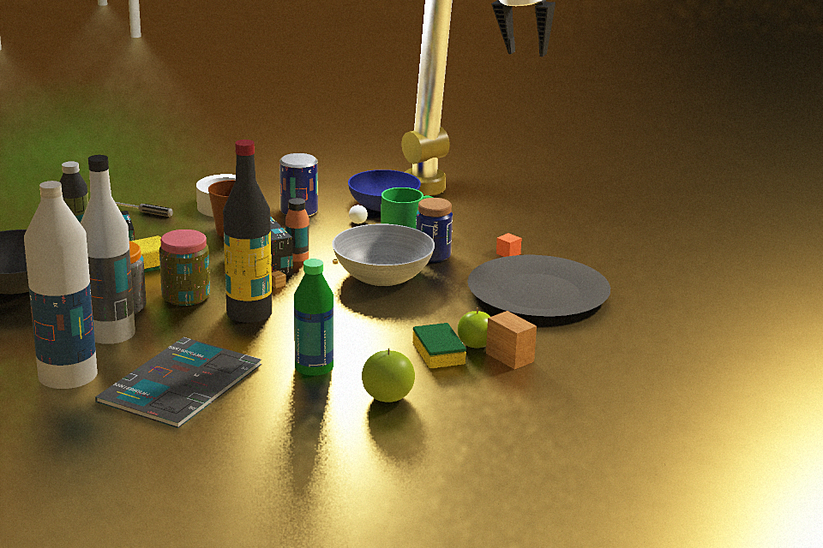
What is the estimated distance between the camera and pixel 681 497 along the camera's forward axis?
1846mm

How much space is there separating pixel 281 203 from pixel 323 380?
665 millimetres

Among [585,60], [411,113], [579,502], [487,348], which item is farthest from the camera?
[585,60]

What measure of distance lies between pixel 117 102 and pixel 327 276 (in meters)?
1.107

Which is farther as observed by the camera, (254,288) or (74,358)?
(254,288)

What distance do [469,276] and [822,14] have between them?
2324mm

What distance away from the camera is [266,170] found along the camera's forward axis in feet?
9.558

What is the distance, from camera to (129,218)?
2.589 metres

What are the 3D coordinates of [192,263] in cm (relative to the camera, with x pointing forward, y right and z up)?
(229.2, -36.4, 1.8)

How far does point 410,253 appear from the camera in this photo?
97.87 inches

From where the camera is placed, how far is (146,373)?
2.094 meters

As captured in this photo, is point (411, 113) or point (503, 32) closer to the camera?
point (503, 32)

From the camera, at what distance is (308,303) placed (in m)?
2.069

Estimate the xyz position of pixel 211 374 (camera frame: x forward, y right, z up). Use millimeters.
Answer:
(2096, -304, -153)

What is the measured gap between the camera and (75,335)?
2.036 metres

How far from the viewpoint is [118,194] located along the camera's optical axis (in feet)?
9.089

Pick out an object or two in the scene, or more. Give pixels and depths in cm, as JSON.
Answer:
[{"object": "jar", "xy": [436, 225], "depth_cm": 247.5}, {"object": "screwdriver", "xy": [151, 209], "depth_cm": 267.3}]

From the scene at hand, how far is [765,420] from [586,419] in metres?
0.265
